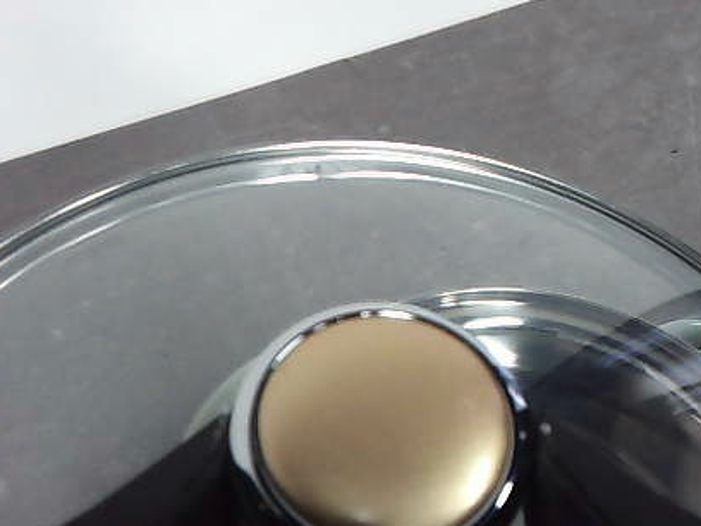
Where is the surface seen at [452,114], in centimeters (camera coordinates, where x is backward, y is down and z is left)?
(-76.1, -14.6, -10.0)

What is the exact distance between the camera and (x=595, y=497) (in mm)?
94

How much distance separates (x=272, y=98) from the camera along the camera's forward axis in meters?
0.802

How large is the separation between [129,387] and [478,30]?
0.790 metres

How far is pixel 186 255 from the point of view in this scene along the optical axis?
188mm

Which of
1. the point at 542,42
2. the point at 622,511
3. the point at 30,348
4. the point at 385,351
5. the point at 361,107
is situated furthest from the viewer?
the point at 542,42

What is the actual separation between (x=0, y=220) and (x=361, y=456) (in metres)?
0.660

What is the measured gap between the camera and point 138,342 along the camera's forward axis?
180mm

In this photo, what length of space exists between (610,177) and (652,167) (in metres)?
0.040

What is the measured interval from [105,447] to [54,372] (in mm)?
21

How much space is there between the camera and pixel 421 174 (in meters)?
0.198

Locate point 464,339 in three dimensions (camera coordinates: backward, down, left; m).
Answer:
(-0.114, 0.011, -0.017)

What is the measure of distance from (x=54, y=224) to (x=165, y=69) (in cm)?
59.5

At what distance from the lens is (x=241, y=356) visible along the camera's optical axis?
0.178 meters

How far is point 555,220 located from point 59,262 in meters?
0.119

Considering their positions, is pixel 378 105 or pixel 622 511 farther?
pixel 378 105

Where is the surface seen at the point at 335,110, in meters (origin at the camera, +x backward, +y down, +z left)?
(-0.779, -0.152, 0.014)

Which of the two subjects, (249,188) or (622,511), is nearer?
(622,511)

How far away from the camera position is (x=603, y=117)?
0.740 metres

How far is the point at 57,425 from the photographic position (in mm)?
171

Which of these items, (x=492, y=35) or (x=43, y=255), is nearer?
(x=43, y=255)

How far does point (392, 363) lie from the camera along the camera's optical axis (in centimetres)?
11.1

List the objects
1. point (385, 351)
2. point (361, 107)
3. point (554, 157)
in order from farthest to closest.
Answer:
point (361, 107)
point (554, 157)
point (385, 351)
